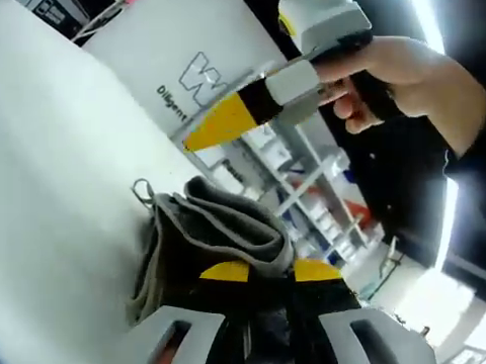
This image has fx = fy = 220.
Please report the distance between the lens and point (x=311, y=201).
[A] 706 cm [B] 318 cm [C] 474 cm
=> B
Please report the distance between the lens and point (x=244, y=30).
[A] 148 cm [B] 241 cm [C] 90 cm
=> B
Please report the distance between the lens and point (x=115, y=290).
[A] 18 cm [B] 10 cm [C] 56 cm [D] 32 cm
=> B
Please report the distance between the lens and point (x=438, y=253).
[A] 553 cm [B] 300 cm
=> B
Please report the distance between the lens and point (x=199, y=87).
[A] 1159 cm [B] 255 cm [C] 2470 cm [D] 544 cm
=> B
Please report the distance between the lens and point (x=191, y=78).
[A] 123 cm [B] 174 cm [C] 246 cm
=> C
